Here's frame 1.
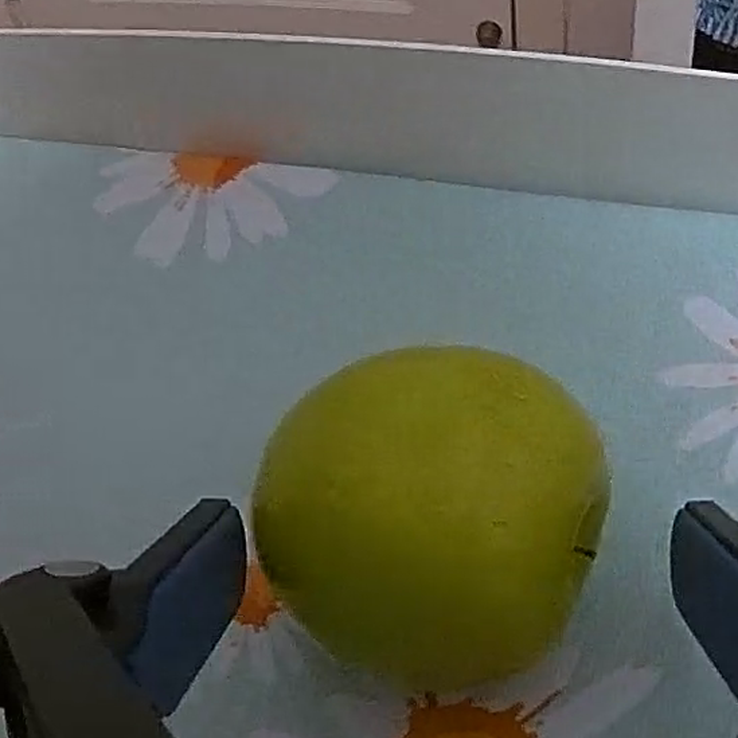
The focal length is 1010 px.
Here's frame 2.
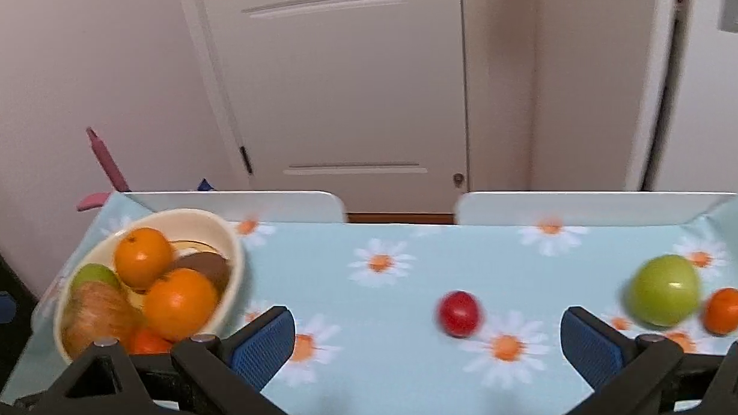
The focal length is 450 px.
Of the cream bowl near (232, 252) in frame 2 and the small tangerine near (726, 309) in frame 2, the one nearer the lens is the small tangerine.
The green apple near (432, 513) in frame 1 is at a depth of 13 cm.
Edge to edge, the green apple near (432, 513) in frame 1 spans 5 cm.
